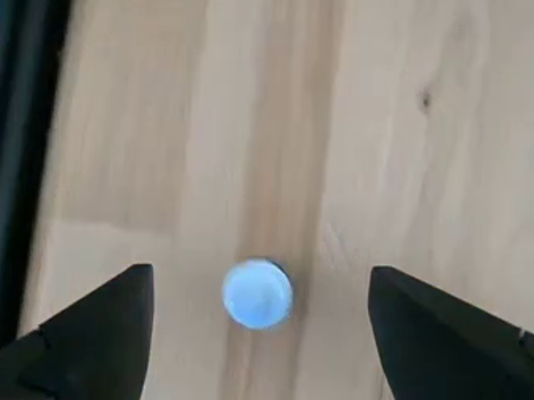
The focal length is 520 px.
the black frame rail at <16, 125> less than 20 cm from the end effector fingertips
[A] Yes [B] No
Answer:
A
